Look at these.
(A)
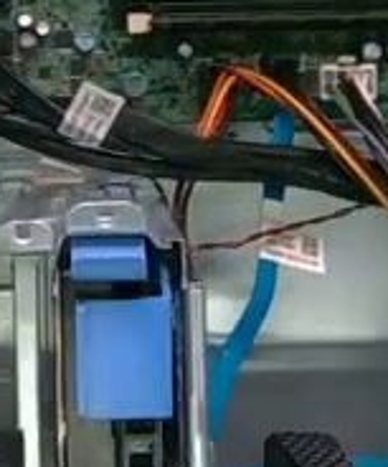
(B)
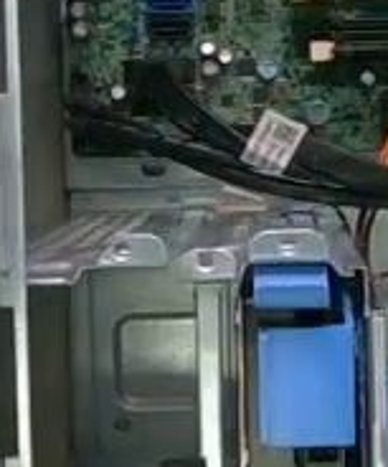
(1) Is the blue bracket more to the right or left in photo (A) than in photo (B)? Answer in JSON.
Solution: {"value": "left"}
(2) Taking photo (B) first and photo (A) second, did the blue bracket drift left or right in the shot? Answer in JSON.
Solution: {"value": "left"}
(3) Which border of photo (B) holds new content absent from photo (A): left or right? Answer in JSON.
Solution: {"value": "left"}
